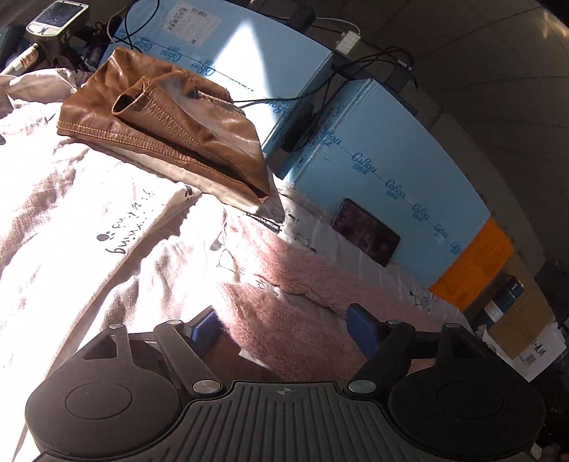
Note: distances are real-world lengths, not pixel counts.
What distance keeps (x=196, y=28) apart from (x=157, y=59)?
15.8 cm

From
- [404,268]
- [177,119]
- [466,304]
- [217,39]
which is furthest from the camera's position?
[466,304]

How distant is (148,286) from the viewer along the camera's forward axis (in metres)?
0.137

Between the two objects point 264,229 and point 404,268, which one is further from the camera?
point 404,268

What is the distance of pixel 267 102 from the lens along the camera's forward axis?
409 mm

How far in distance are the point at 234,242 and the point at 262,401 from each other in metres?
0.185

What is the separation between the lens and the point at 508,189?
355.0cm

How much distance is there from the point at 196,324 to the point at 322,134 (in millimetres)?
415

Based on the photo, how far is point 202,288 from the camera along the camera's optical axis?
0.167m

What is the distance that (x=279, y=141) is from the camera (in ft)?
1.732

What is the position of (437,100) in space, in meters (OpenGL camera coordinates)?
(2.392, 2.276, -3.228)

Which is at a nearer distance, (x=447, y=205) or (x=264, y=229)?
(x=264, y=229)

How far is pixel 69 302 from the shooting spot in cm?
9.4

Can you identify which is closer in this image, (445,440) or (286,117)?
(445,440)

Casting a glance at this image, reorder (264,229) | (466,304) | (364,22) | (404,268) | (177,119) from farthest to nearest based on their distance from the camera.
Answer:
1. (364,22)
2. (466,304)
3. (404,268)
4. (264,229)
5. (177,119)

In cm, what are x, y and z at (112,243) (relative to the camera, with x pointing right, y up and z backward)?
(-10.4, 0.1, -13.5)

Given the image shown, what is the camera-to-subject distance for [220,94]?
1.193 feet

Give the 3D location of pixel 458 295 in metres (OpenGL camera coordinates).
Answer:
(0.521, -0.152, -0.666)

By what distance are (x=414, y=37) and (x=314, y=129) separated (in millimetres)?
3060

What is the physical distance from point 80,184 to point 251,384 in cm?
19.5

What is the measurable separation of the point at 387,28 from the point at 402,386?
146.52 inches

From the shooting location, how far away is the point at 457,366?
0.061 m

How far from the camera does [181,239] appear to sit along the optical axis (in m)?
0.191
